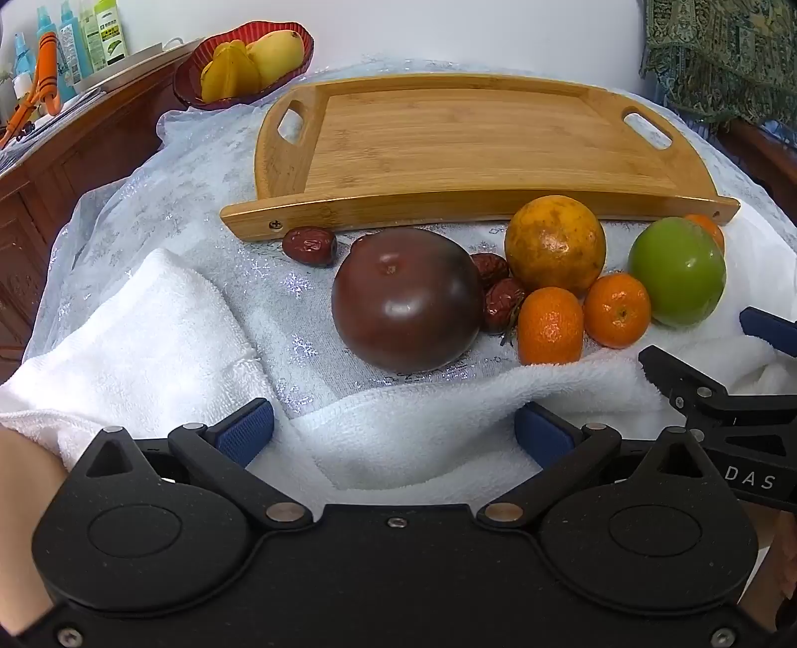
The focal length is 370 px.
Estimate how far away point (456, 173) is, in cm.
23.4
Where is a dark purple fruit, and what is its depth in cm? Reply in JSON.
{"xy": [406, 299], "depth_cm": 13.7}
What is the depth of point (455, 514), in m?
0.060
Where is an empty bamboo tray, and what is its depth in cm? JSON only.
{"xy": [449, 135], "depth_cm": 27.4}
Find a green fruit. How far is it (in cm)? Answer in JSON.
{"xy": [678, 272], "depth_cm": 14.0}
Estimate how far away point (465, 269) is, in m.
0.150
